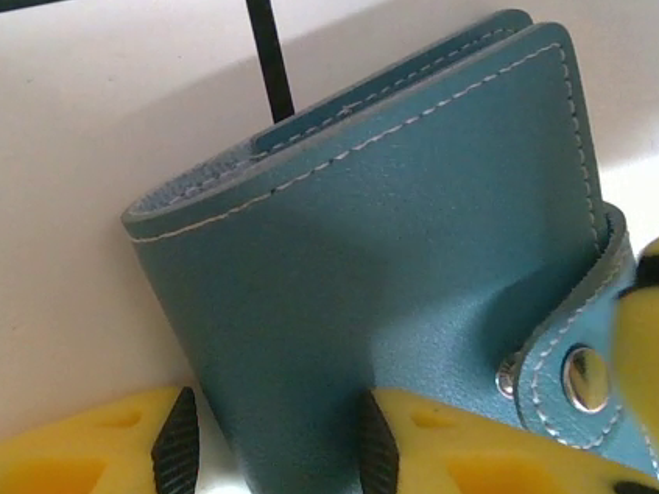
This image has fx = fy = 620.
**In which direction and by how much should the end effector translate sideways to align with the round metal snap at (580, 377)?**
Measured sideways from the fingers, the position of the round metal snap at (580, 377) is 48 mm to the right.

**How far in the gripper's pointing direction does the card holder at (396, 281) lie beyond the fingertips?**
The along-axis distance from the fingertips to the card holder at (396, 281) works out to 5 mm.

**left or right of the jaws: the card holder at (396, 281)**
In the photo, the card holder at (396, 281) is found to the right of the gripper.

